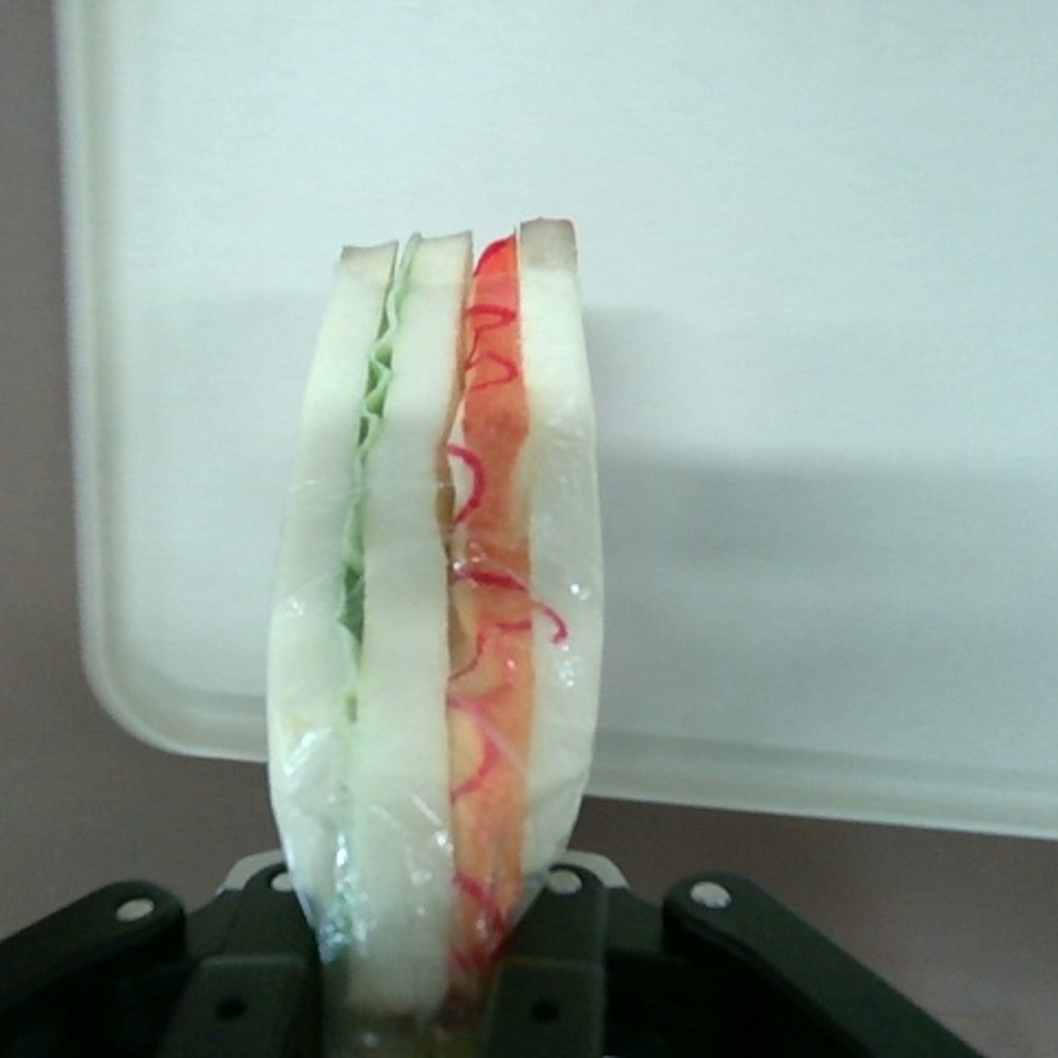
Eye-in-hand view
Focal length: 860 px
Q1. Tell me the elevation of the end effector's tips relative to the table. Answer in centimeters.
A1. 11.4

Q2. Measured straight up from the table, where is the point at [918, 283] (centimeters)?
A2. 0.0

